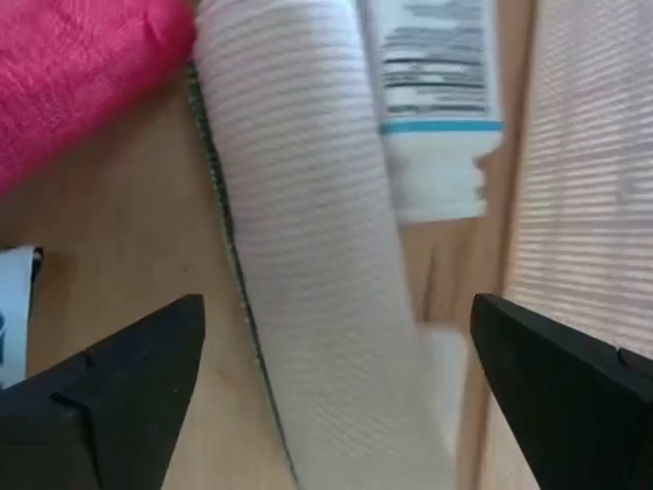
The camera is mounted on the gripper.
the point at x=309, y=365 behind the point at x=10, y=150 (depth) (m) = 0.042
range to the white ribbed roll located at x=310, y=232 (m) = 0.125
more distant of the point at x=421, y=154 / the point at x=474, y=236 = point at x=474, y=236
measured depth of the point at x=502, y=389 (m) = 0.096
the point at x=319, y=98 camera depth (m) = 0.119
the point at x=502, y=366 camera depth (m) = 0.095
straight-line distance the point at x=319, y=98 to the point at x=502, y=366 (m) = 0.080
